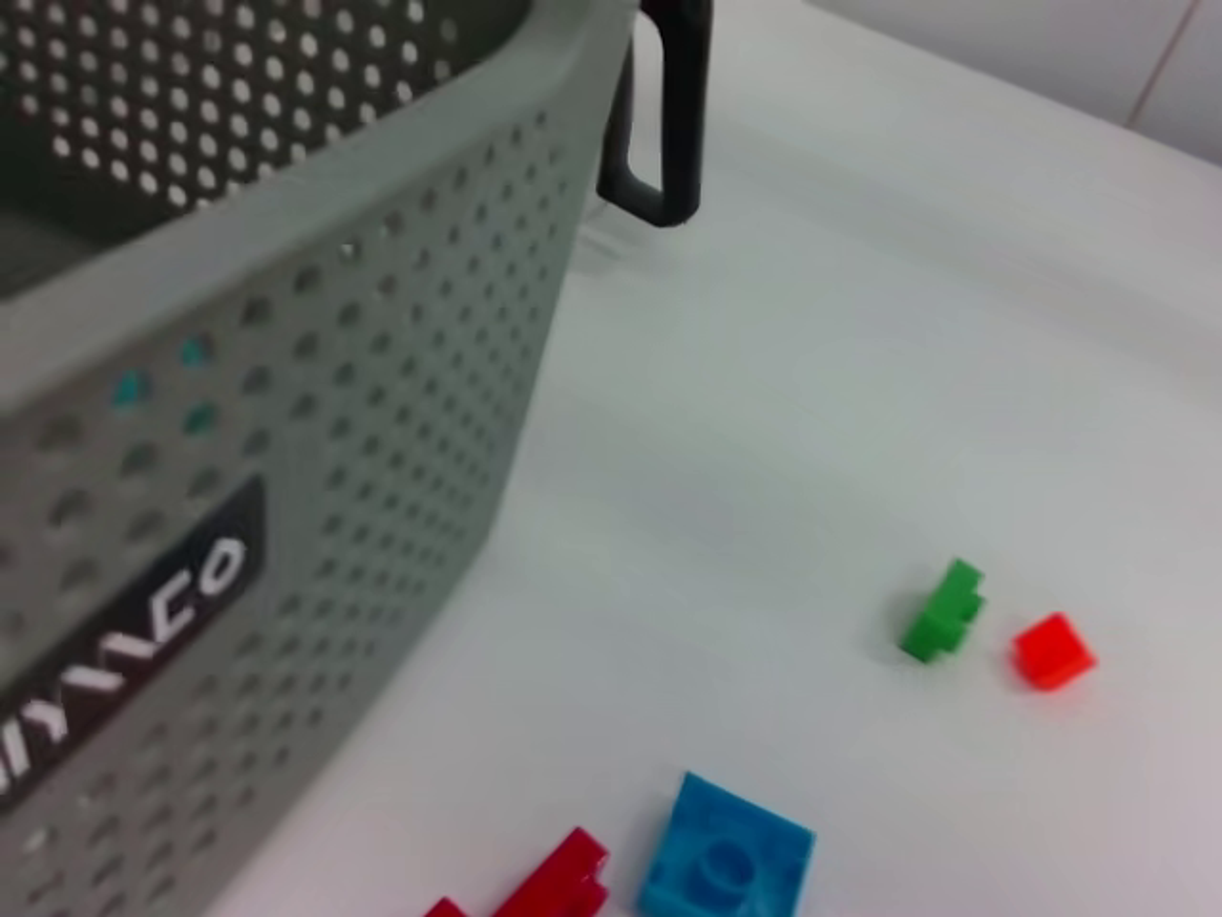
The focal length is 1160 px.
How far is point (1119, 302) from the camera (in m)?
0.528
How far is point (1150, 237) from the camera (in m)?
0.592
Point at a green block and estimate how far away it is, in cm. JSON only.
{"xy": [940, 629], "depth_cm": 31.9}
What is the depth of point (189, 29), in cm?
31.3
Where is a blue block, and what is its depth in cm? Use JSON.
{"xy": [732, 858], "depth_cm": 25.4}
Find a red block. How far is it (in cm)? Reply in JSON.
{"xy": [1051, 654], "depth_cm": 32.6}
